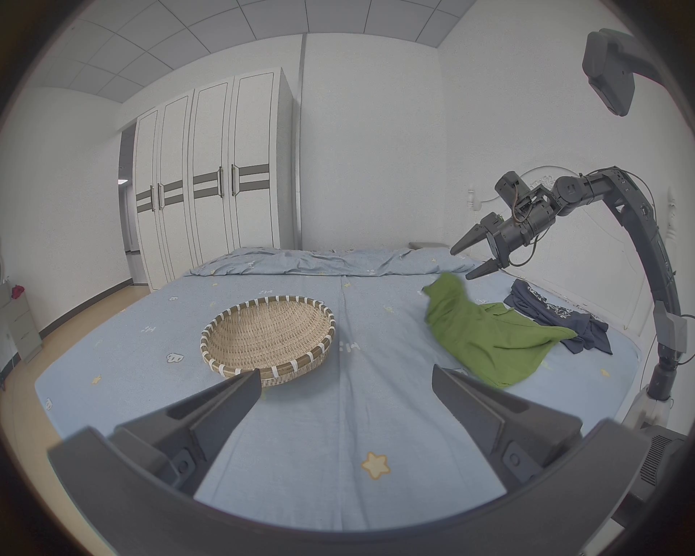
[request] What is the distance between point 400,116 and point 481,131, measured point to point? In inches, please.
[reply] About 34.1 in.
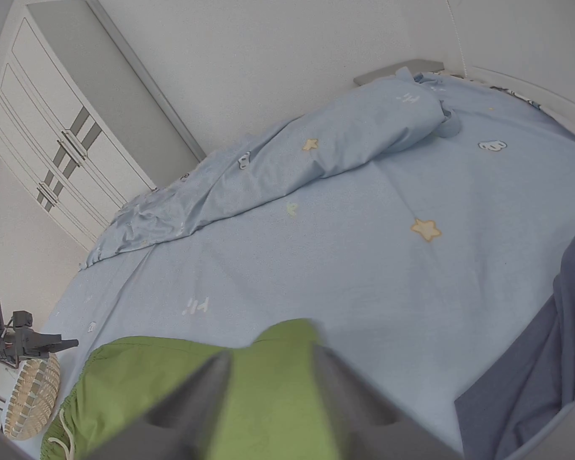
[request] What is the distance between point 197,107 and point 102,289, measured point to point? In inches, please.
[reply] About 50.2 in.
